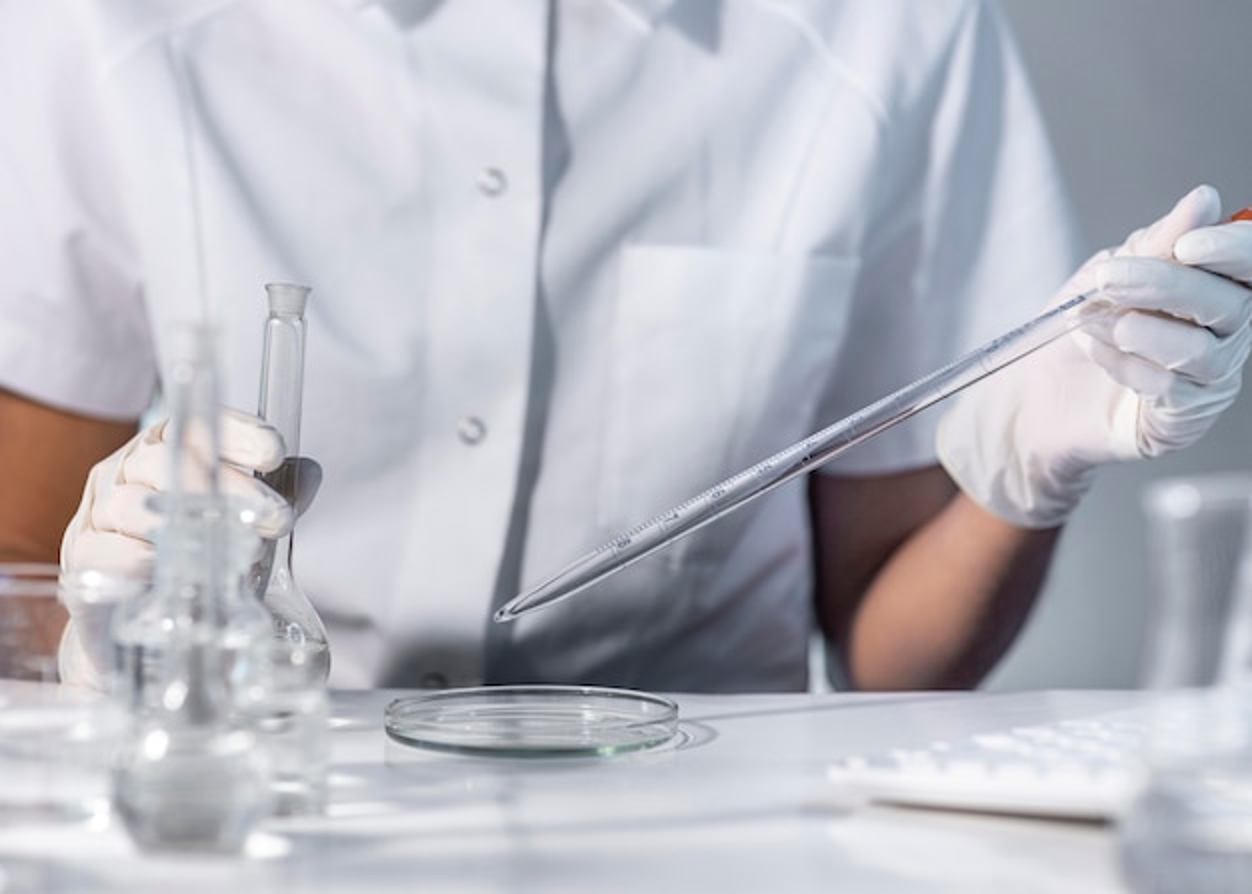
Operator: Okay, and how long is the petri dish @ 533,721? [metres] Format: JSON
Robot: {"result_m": 0.097}
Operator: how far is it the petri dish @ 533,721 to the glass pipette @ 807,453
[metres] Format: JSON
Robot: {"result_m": 0.140}
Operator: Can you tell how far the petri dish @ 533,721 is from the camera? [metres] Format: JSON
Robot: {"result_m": 0.836}
